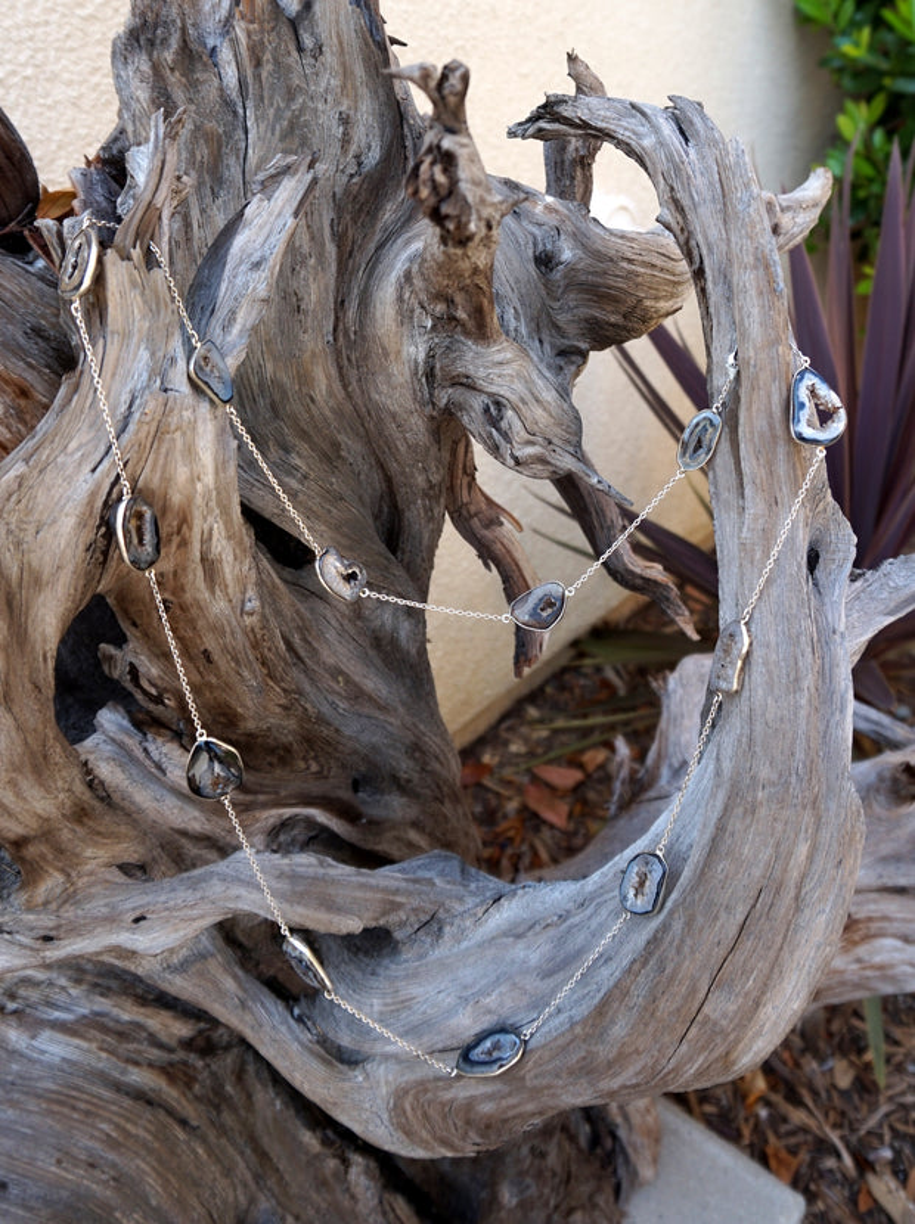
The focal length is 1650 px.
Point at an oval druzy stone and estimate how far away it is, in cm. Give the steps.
Location: (815, 410)
Edge pixels: (805, 367), (825, 446)
Apparent span = √((825 - 805)² + (446 - 367)²) = 81 px
Actual span ≈ 2.3 cm
Depth = focal length × actual span / apparent span = 1650 × 2.3 / 81 = 46.9 cm
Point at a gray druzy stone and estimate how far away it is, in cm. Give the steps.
Location: (136, 533)
Edge pixels: (129, 497), (143, 569)
Apparent span = √((143 - 129)² + (569 - 497)²) = 73 px
Actual span ≈ 2.1 cm
Depth = focal length × actual span / apparent span = 1650 × 2.1 / 73 = 47.5 cm
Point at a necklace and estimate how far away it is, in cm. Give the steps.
Location: (526, 611)
Edge pixels: (59, 286), (673, 817)
Apparent span = √((673 - 59)² + (817 - 286)²) = 812 px
Actual span ≈ 23.5 cm
Depth = focal length × actual span / apparent span = 1650 × 23.5 / 812 = 47.8 cm
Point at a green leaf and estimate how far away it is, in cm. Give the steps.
Location: (877, 1038)
Edge pixels: (871, 996), (881, 1092)
Apparent span = √((881 - 871)² + (1092 - 996)²) = 97 px
Actual span ≈ 4.3 cm
Depth = focal length × actual span / apparent span = 1650 × 4.3 / 97 = 73.1 cm
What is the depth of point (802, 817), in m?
0.463
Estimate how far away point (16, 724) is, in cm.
47.2
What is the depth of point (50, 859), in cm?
50.3
